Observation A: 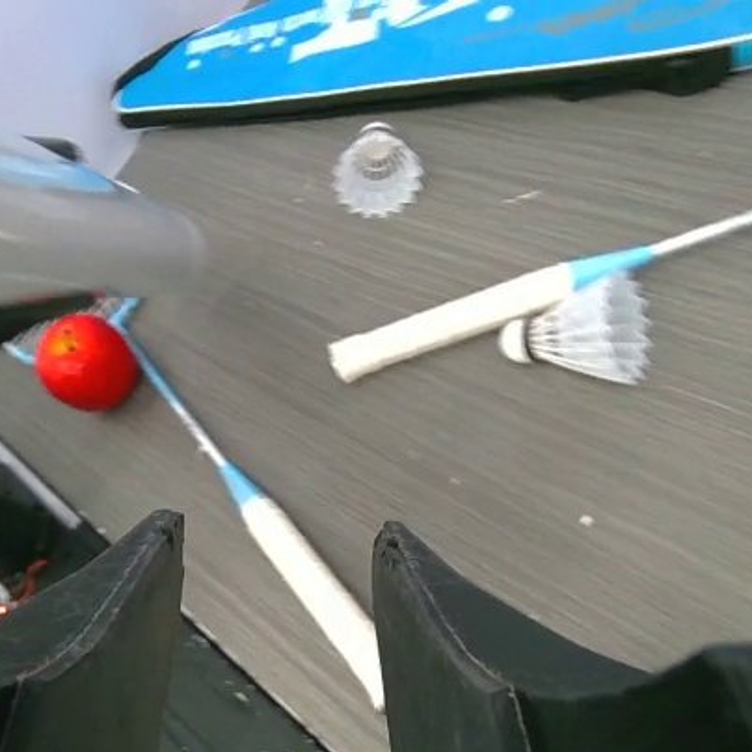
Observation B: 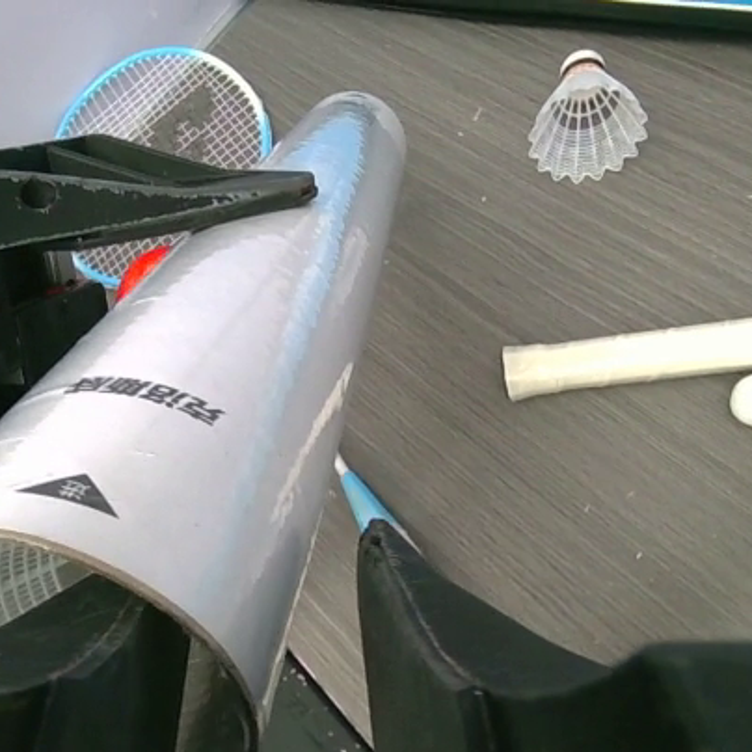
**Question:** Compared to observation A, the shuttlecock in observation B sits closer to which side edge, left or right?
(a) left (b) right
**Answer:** b

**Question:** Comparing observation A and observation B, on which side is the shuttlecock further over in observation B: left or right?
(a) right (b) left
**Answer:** a

